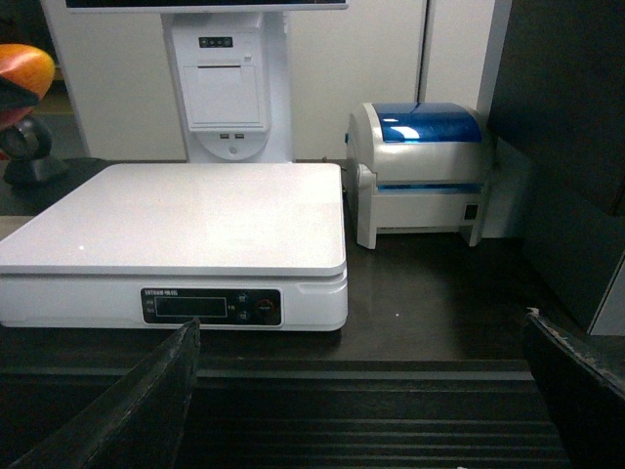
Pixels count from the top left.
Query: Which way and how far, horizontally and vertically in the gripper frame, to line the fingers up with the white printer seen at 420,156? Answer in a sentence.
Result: Go 10.6 cm right and 8.1 cm down.
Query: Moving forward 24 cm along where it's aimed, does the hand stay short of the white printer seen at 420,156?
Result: Yes.
